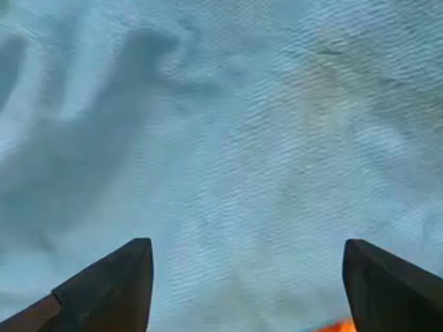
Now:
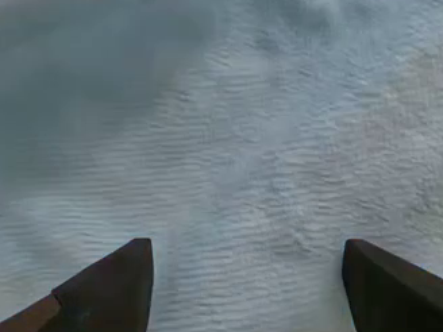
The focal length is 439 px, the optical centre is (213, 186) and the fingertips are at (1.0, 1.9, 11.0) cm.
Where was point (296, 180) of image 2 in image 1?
[209, 198]
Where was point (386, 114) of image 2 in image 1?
[251, 149]
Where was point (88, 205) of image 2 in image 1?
[102, 238]
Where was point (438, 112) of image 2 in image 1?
[281, 142]
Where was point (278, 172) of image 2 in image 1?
[198, 196]
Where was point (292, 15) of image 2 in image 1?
[188, 92]
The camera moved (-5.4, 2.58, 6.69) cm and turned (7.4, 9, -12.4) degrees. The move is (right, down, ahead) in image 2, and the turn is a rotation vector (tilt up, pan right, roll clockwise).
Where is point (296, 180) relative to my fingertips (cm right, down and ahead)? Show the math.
Same point in image 1: (209, 198)
Lens distortion: small
Without the rotation = (209, 198) rotated by (-7.4, -9, 12.4) degrees = (131, 247)
Shift in x = 131 − 296 = -165 px
Pixels from centre = 131 − 213 = -82 px
Depth = (focal length × move right − pixels from centre × move ahead) ÷ shift = (439 × (-5.4) − (-82) × 6.69) ÷ (-165) = (-2370.6 − (-548.58)) ÷ (-165) = -1822.02 ÷ (-165) = 11.0 cm
Right of the camera = (x − centre x) × depth ÷ focal length = (296 − 213) × 11.0 ÷ 439 = 2.1 cm
Down from the camera = (y − centre y) × depth ÷ focal length = (180 − 186) × 11.0 ÷ 439 = -0.2 cm
From the fingertips = (right, down, depth) − fingertips = (2.1, -0.2, 11.0) − (1.0, 1.9, 11.0) = (1.1, -2.1, 0.0) cm
Between the fingers? no
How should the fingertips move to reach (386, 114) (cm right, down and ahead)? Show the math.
Same point in image 1: (251, 149)
Lens distortion: small
Without the rotation = (251, 149) rotated by (-7.4, -9, 12.4) degrees = (183, 207)
Shift in x = 183 − 386 = -203 px
Pixels from centre = 183 − 213 = -30 px
Depth = (focal length × move right − pixels from centre × move ahead) ÷ shift = (439 × (-5.4) − (-30) × 6.69) ÷ (-203) = (-2370.6 − (-200.7)) ÷ (-203) = -2169.9 ÷ (-203) = 10.7 cm
Right of the camera = (x − centre x) × depth ÷ focal length = (386 − 213) × 10.7 ÷ 439 = 4.2 cm
Down from the camera = (y − centre y) × depth ÷ focal length = (114 − 186) × 10.7 ÷ 439 = -1.8 cm
From the fingertips = (right, down, depth) − fingertips = (4.2, -1.8, 10.7) − (1.0, 1.9, 11.0) = (3.2, -3.7, -0.3) cm
Between the fingers? no
